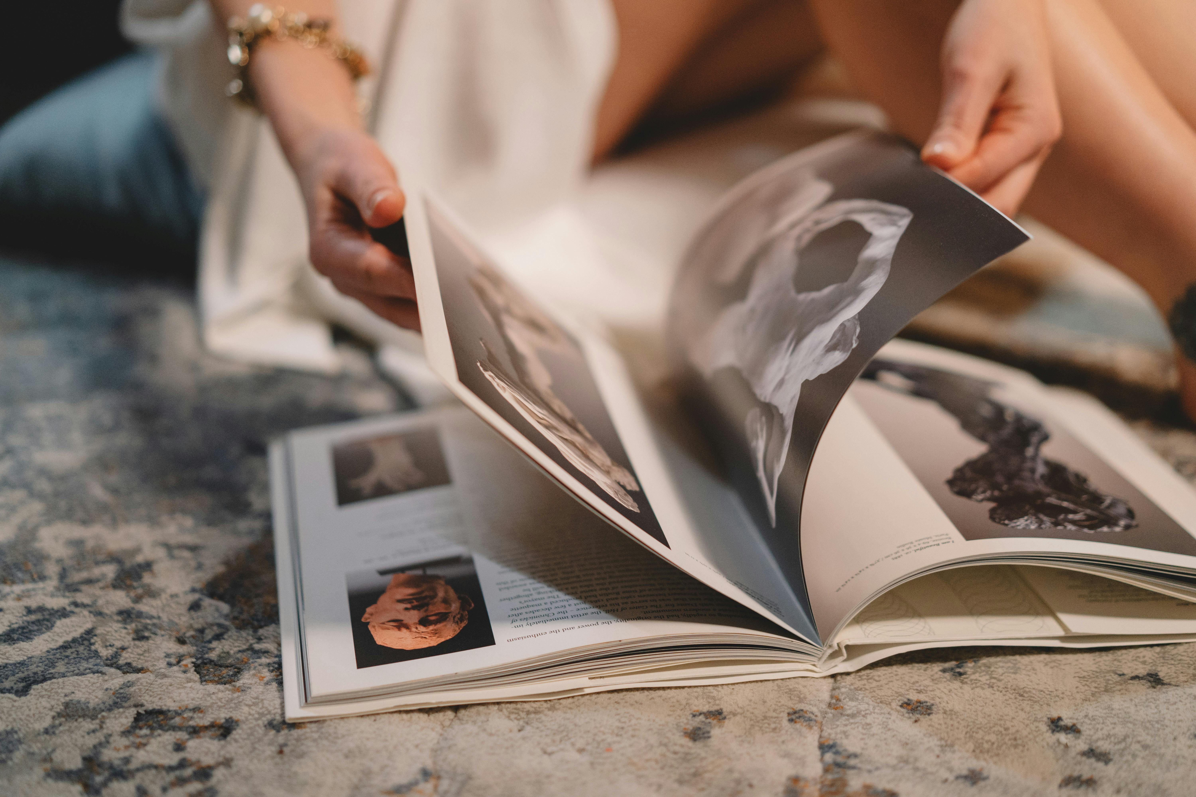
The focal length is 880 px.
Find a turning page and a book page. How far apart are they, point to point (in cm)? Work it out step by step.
Turning page: pixel (811, 305), depth: about 36.5 cm
Book page: pixel (464, 560), depth: about 36.3 cm
Gap across the image: about 17.8 cm
Depth gap = 36.5 - 36.3 = 0.2 cm
Distance = sqrt(gap across the image^2 + depth gap^2) = sqrt(17.8^2 + 0.2^2) = 17.8 cm
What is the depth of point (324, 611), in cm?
34.3
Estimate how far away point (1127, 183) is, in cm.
45.4
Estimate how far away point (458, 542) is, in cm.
37.4
